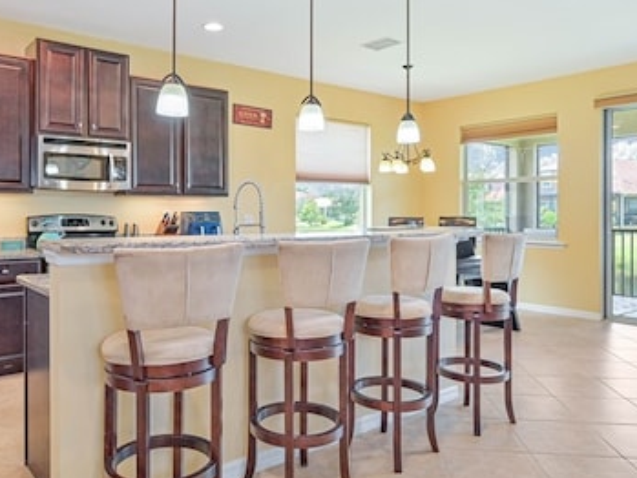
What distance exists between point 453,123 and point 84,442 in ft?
20.5

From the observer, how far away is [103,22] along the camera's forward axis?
4220mm

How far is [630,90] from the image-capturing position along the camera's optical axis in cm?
568

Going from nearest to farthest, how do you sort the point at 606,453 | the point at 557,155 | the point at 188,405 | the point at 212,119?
the point at 188,405 < the point at 606,453 < the point at 212,119 < the point at 557,155

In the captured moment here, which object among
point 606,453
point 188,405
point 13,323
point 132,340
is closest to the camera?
point 132,340

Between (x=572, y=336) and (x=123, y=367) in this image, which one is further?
(x=572, y=336)

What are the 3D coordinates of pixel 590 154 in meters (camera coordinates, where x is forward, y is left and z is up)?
(5.99, -2.88, 0.92)

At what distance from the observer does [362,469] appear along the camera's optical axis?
8.50 ft

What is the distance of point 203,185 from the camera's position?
16.6 ft

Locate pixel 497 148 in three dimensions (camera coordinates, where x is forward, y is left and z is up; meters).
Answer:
(6.95, -2.22, 1.14)

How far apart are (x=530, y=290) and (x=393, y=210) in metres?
1.93

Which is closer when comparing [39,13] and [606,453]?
[606,453]

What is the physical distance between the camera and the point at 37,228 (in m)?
4.19

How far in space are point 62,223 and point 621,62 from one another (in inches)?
220

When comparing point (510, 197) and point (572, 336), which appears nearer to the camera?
point (572, 336)

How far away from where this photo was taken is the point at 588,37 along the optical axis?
4.84 m

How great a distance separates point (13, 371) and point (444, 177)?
554cm

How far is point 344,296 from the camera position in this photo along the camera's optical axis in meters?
2.32

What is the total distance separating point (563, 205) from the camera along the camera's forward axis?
6.26m

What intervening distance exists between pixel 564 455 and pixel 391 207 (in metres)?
4.76

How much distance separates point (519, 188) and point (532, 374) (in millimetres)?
3223

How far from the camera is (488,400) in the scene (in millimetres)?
3575

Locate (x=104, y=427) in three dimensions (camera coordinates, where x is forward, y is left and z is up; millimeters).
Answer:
(1992, 801, -703)
